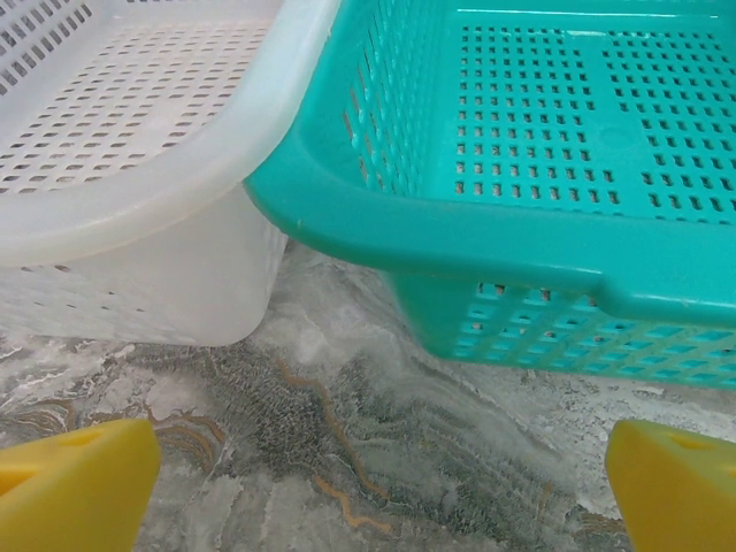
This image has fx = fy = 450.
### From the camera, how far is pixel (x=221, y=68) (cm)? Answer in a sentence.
I'd say 29.4 cm.

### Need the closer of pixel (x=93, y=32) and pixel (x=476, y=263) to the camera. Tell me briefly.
Pixel (x=476, y=263), by the look of it.

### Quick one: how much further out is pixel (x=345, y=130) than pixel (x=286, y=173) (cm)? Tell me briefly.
Around 3.3 cm deeper.

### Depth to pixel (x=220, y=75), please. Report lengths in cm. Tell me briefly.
About 28.8 cm from the camera.

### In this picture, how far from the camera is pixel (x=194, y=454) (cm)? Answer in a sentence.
I'd estimate 15.0 cm.

